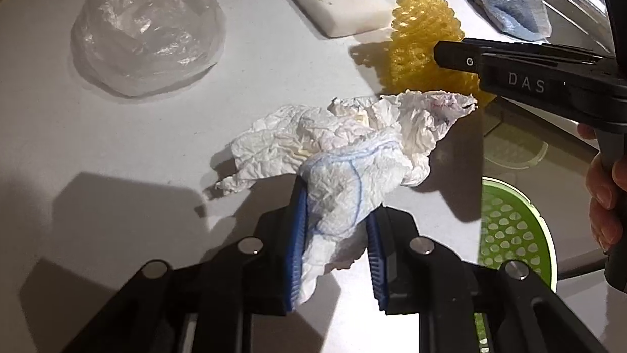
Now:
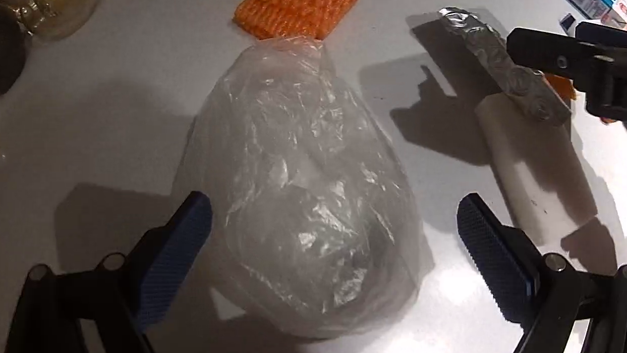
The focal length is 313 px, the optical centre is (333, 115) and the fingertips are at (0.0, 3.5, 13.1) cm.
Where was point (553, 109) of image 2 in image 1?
out of view
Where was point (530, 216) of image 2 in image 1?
[318, 8]
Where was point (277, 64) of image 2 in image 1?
out of view
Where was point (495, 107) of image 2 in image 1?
out of view
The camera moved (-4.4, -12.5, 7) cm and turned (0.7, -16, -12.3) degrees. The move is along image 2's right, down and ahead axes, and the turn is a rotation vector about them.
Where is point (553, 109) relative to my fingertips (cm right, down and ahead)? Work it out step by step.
Match in image 1: out of view, so can't triangulate
Estimated depth ≈ 17.0 cm
Right of the camera ≈ 14.6 cm
Down from the camera ≈ -0.4 cm
From the fingertips = (right, down, depth) - fingertips = (14.6, -0.4, 17.0) - (0.0, 3.5, 13.1) = (14.6, -3.9, 3.9) cm
Would the fingertips close on that exact spot? no
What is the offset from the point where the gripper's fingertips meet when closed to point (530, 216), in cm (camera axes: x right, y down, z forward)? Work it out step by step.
Match in image 1: (318, 8)
Lens distortion: too large to triangulate
Estimated depth ≈ 14.4 cm
Right of the camera ≈ 11.1 cm
Down from the camera ≈ 5.7 cm
From the fingertips = (right, down, depth) - fingertips = (11.1, 5.7, 14.4) - (0.0, 3.5, 13.1) = (11.1, 2.2, 1.3) cm
Would the fingertips close on that exact spot? no
